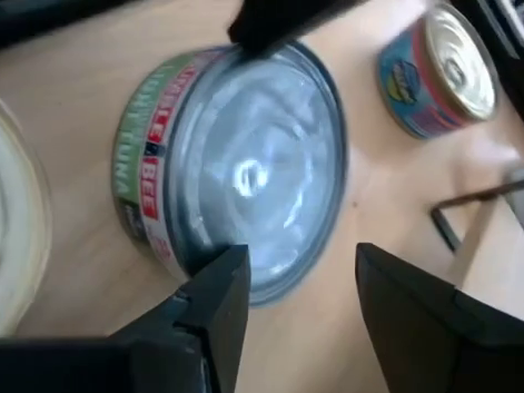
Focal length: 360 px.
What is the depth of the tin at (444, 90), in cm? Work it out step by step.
Real size ≈ 7.3 cm
Edge pixels: (407, 29), (466, 126)
Size in pixels = √((466 − 407)² + (126 − 29)²) = 114 px
Distance = focal length × real size / size in pixels = 360 × 7.3 / 114 = 23.1 cm
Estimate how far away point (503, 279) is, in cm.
19.2
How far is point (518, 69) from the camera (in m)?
0.379
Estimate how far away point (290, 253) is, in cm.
12.7
